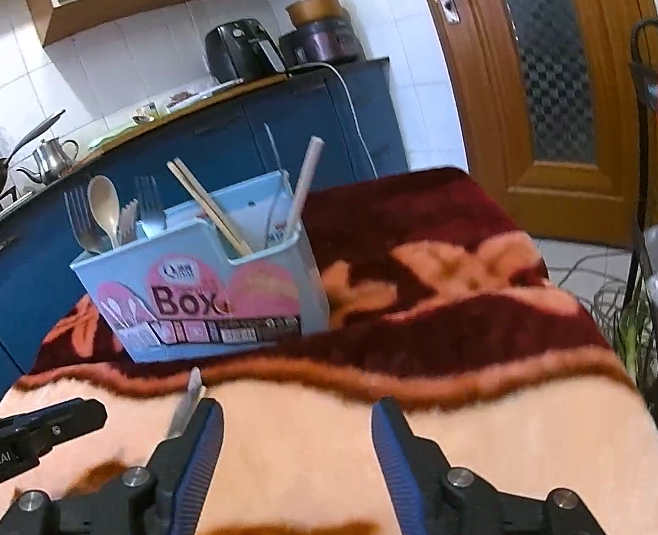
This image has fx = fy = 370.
Camera-to-spot at (x=392, y=465) range? Give it in cm.
Answer: Estimated at 9.2 centimetres.
Distance of the spot at (x=361, y=409) from the lens? Give it in cm.
Answer: Maybe 19.6 centimetres.
Kindly provide the distance between the spot at (x=442, y=394) and the spot at (x=228, y=509). Give it in cm.
Answer: ~13.1 centimetres
